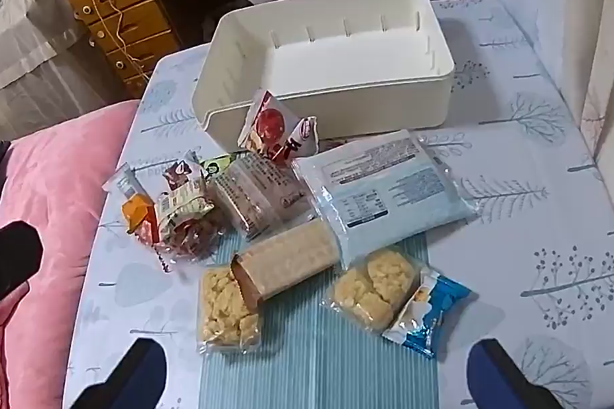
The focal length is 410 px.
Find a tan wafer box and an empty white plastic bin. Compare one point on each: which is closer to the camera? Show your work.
Tan wafer box: pixel (285, 264), depth: about 39.0 cm
Empty white plastic bin: pixel (326, 69), depth: about 57.1 cm
Compare the depths: 39.0 < 57.1
Answer: tan wafer box
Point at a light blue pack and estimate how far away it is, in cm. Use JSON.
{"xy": [383, 187], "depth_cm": 40.1}
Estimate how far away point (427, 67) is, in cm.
53.0
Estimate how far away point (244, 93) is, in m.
0.583
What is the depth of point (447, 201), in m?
0.393
